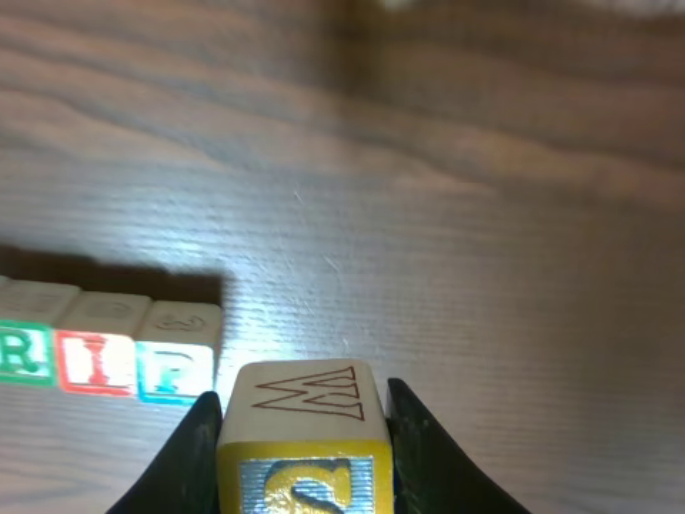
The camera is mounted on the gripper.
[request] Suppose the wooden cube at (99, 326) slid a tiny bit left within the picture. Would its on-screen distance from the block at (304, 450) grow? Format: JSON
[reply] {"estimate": "yes"}
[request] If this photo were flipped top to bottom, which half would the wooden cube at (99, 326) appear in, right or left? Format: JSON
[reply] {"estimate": "left"}
